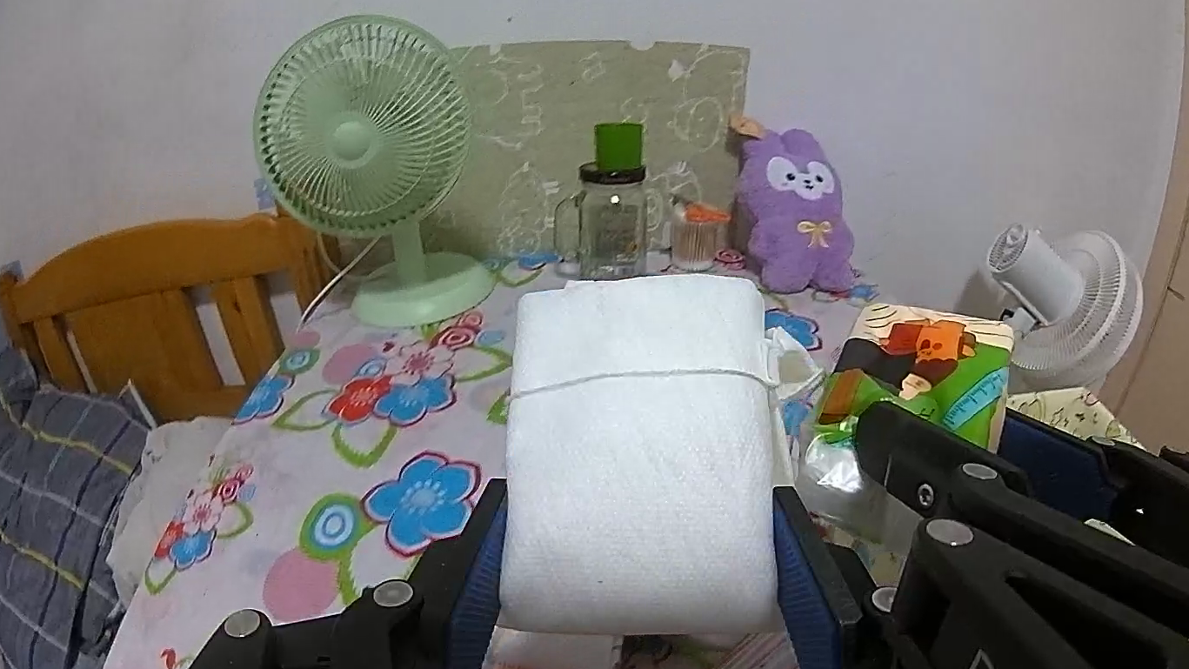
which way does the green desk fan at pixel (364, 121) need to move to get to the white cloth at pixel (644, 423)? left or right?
right
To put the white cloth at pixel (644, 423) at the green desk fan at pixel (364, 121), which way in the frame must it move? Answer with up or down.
up
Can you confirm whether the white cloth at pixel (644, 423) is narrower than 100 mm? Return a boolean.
true
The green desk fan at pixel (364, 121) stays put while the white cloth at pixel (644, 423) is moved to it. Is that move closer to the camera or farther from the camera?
farther
